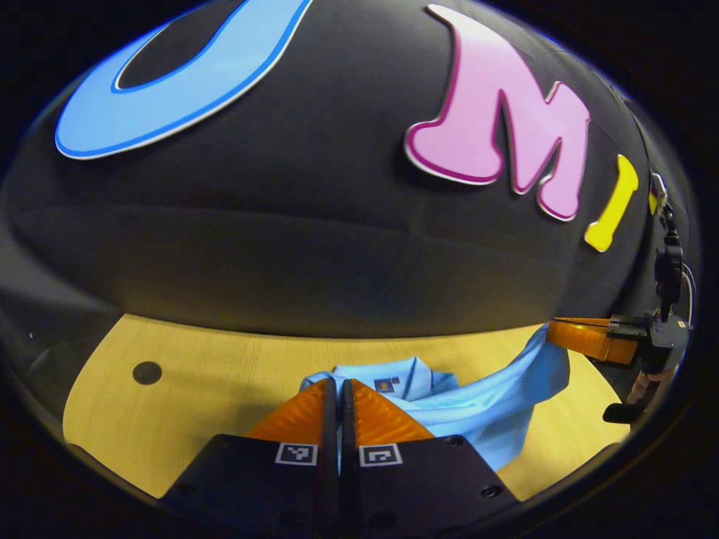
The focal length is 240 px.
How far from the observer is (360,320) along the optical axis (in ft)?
1.105

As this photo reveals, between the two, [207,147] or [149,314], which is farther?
[149,314]

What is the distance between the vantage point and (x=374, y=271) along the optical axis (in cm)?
26.2

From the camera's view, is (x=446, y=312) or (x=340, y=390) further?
(x=446, y=312)

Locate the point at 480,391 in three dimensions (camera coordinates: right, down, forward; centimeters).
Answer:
(8.9, 9.8, 13.8)

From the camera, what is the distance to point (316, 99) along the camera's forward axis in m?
0.133

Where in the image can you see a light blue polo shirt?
[484,404]

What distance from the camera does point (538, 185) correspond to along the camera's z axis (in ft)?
0.719

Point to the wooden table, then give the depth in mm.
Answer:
(223,382), 254 mm

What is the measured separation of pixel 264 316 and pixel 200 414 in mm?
181

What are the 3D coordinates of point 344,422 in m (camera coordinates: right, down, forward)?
(-0.006, 0.072, 0.082)

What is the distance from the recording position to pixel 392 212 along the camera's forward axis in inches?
8.39

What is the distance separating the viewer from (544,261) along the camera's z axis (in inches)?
12.55

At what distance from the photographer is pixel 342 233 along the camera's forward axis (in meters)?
0.220

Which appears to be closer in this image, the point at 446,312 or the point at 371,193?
the point at 371,193

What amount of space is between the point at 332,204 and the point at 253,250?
0.090 m

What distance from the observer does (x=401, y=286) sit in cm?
28.7

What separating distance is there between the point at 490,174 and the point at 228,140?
235 millimetres

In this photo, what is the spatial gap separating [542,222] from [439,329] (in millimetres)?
262
